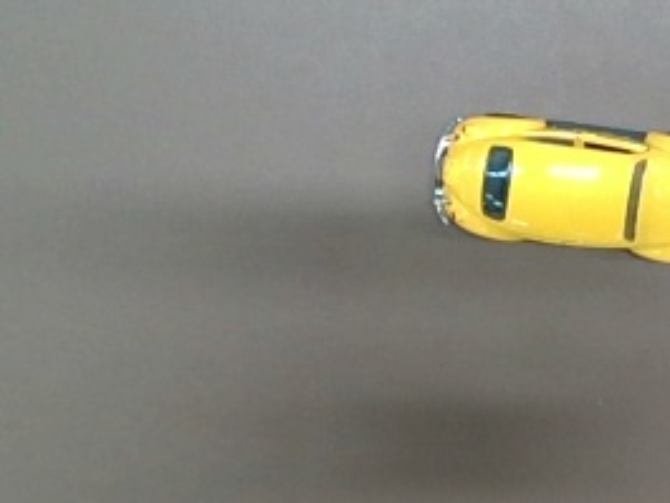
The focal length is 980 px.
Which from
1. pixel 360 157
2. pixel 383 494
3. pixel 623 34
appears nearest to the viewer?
pixel 623 34

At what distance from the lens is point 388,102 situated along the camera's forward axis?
373mm

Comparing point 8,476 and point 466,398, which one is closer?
point 466,398

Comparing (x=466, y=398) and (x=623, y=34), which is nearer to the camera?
(x=623, y=34)

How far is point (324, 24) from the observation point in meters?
0.371

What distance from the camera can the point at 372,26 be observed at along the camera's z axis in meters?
0.368

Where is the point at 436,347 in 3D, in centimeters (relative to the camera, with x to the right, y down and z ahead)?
(4.1, 3.8, 38.9)

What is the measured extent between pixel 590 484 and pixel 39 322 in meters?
0.230

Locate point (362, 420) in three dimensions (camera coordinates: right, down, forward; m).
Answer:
(0.012, 0.068, 0.399)

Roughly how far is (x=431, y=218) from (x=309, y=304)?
5.9 centimetres

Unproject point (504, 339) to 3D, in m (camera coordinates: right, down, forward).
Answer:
(0.068, 0.035, 0.385)

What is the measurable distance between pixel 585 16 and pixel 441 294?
120 millimetres

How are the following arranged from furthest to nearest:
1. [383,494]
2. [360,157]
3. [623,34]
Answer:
[383,494], [360,157], [623,34]

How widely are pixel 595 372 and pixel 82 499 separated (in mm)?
217

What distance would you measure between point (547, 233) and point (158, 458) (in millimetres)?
186

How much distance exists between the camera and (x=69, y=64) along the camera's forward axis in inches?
15.28

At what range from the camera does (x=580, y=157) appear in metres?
0.336

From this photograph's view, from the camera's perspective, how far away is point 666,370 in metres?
0.377

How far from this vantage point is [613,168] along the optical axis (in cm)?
33.5

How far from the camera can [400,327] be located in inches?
15.35

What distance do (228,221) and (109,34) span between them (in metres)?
0.082

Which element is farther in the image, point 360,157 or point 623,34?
point 360,157

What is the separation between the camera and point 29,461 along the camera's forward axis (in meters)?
0.424
